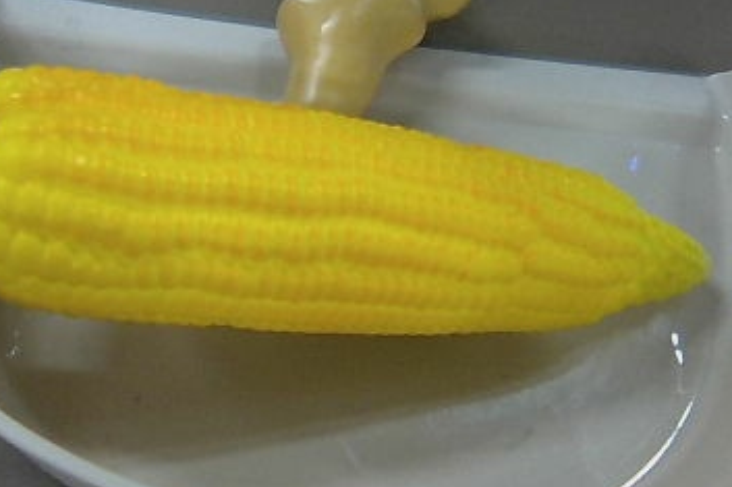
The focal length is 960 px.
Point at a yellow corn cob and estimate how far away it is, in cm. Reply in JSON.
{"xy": [127, 199], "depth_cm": 18.0}
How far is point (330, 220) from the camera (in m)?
0.19
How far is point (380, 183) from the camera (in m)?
0.20
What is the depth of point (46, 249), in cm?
17.8
